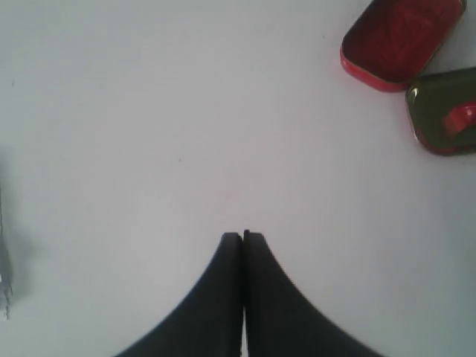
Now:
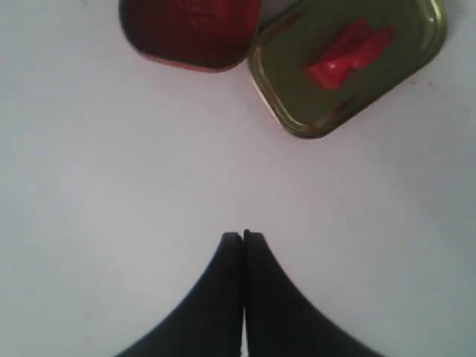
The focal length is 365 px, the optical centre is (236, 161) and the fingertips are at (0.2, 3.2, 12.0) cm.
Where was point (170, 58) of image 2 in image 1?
[361, 65]
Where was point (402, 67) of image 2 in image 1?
out of view
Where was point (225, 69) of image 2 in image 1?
[392, 86]
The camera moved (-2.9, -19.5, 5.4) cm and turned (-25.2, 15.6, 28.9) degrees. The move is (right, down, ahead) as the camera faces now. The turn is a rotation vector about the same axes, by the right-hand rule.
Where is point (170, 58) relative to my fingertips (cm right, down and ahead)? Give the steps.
Match in image 1: (361, 65)
Lens distortion: small
With the camera's turn undone = (361, 65) rotated by (25.2, -15.6, -28.9) degrees = (157, -169)
Parallax in y = -169 - 58 = -227 px
Pixels from centre = -169 - 161 = -330 px
Depth = (focal length * move down - pixels from centre * move ahead) / parallax = (365 * (-19.5) - (-330) * 5.4) / (-227) = (-7117.5 - (-1782)) / (-227) = -5335.5 / (-227) = 23.5 cm
Right of the camera = (x - centre x) * depth / focal length = (170 - 236) * 23.5 / 365 = -4.2 cm
Down from the camera = (y - centre y) * depth / focal length = (58 - 161) * 23.5 / 365 = -6.6 cm
From the fingertips = (right, down, depth) - fingertips = (-4.2, -6.6, 23.5) - (0.2, 3.2, 12.0) = (-4.4, -9.8, 11.5) cm
Is that point where the fingertips would close? no
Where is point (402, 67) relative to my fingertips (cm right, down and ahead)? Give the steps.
Match in image 1: out of view, so can't triangulate
Depth by eye ≈ 25.2 cm
Right of the camera ≈ 11.3 cm
Down from the camera ≈ -6.5 cm
From the fingertips = (right, down, depth) - fingertips = (11.3, -6.5, 25.2) - (0.2, 3.2, 12.0) = (11.1, -9.7, 13.2) cm
Is that point where the fingertips would close? no
